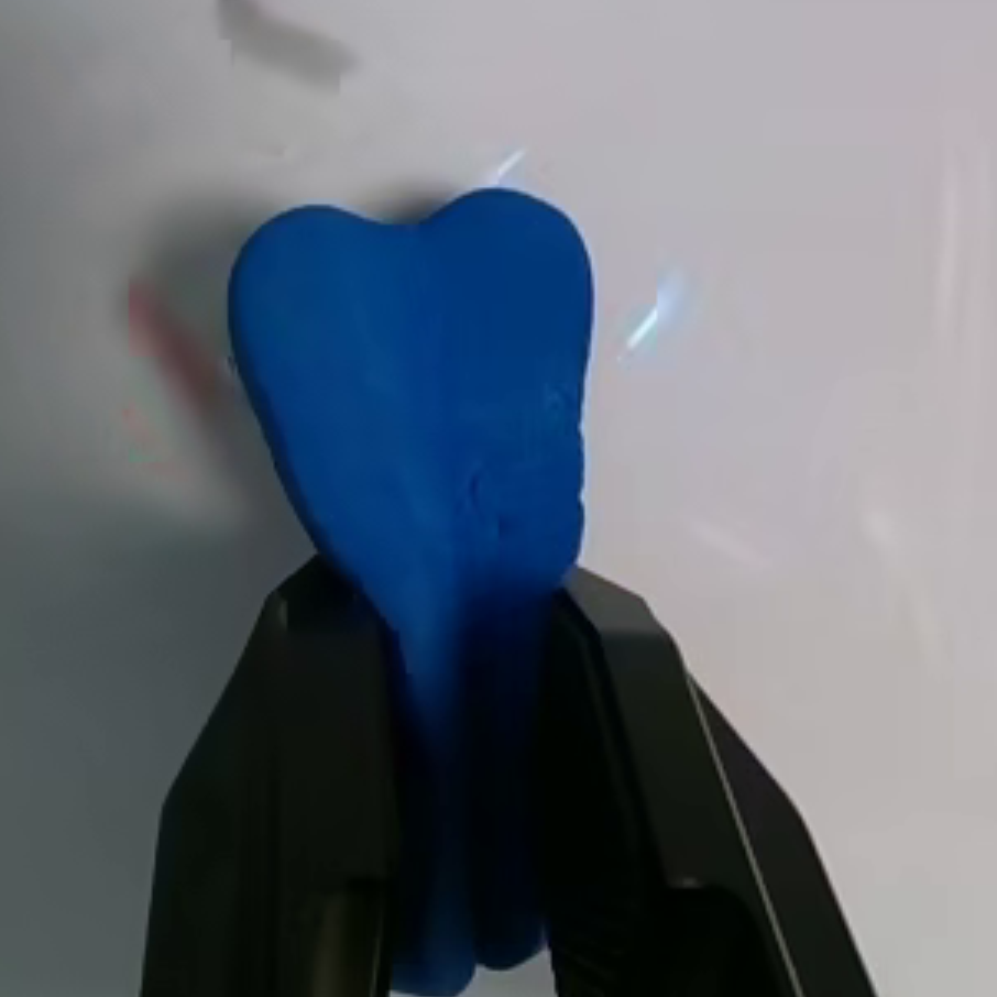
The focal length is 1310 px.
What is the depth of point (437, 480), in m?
0.118
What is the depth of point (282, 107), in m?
0.150
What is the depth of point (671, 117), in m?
0.148
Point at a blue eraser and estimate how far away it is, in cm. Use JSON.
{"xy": [414, 351], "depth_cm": 11.7}
